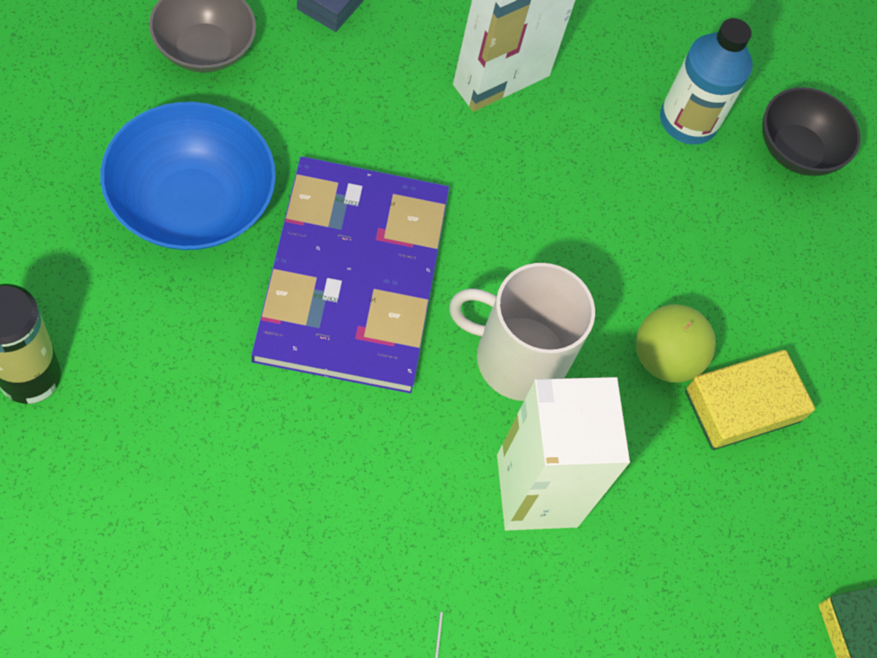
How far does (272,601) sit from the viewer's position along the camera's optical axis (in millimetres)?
1047

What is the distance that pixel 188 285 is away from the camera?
1.160 meters

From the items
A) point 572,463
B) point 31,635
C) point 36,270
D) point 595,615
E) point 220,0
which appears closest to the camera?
point 572,463

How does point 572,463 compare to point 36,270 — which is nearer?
point 572,463

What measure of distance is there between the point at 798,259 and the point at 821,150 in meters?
0.136

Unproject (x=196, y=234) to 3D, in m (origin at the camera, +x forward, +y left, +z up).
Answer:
(1.178, 0.227, 0.089)

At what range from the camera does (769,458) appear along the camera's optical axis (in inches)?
45.67

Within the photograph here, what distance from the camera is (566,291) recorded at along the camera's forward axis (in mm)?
1114

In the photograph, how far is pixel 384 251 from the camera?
1.182 m

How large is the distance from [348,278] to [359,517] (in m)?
0.225

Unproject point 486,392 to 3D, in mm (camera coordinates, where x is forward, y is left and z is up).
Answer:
(1152, -44, -58)

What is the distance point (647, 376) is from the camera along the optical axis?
3.871 feet

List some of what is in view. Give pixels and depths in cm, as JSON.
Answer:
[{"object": "bottle", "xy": [708, 83], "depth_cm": 121.2}, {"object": "sponge", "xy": [749, 399], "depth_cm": 114.6}]

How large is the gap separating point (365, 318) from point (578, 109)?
0.341 meters

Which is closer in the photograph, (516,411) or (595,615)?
(595,615)

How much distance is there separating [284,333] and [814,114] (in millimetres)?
612

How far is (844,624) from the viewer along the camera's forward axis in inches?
42.07

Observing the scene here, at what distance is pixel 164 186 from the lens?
1196 millimetres
